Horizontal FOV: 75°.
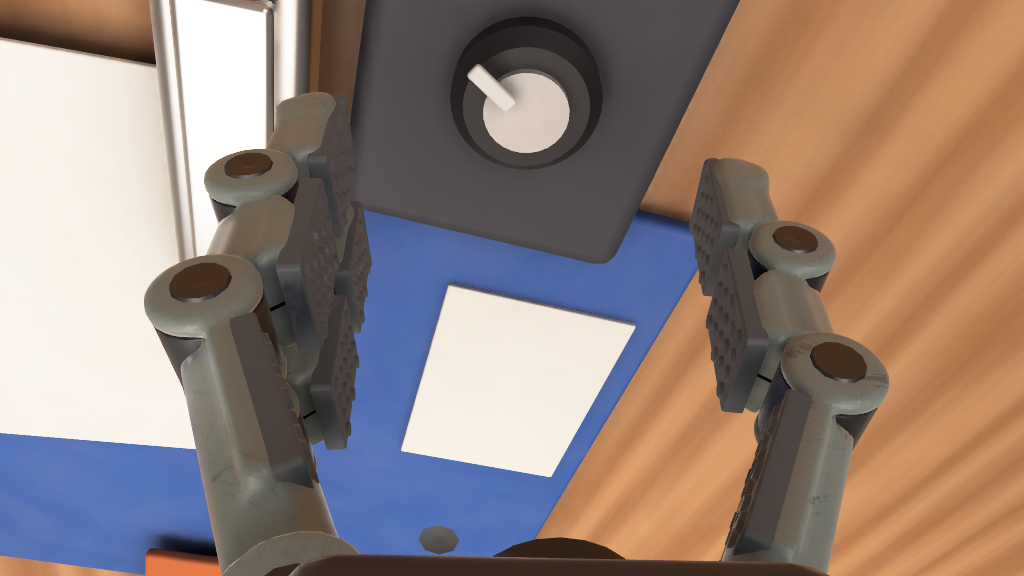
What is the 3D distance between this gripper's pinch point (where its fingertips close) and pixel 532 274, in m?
0.150

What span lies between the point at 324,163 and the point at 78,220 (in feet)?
0.693

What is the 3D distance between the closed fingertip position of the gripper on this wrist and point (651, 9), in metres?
0.092

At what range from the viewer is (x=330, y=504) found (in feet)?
1.383

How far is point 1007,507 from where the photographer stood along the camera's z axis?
0.431m

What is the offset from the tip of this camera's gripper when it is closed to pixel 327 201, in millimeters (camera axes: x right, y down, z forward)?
(-34, 3, -34)

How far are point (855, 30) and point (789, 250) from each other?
16.0cm

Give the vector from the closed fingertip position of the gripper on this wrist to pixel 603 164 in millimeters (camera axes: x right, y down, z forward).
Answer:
(28, -25, 88)

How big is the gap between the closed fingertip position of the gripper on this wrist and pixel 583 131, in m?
0.075

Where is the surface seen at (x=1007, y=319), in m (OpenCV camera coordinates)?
(0.240, 0.015, 0.322)

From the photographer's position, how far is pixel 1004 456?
395 mm

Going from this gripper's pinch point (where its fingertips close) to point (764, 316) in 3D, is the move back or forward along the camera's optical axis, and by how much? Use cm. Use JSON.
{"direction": "back", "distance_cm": 3.9}

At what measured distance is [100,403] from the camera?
347mm

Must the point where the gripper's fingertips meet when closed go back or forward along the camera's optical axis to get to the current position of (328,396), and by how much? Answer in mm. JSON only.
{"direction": "back", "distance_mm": 33}

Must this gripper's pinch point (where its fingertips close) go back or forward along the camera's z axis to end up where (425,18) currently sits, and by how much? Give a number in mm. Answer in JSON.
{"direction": "forward", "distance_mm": 56}

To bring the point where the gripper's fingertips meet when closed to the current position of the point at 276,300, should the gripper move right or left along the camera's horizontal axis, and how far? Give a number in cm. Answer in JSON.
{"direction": "left", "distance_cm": 3.9}

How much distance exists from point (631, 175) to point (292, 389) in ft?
0.520

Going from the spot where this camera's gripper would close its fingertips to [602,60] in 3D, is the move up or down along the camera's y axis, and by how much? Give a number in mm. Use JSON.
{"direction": "up", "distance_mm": 53}

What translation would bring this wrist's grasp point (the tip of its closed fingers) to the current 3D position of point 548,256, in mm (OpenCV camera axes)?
(12, 4, 143)

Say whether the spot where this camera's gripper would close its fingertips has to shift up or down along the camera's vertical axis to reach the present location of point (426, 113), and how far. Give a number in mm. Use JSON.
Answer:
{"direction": "up", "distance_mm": 40}
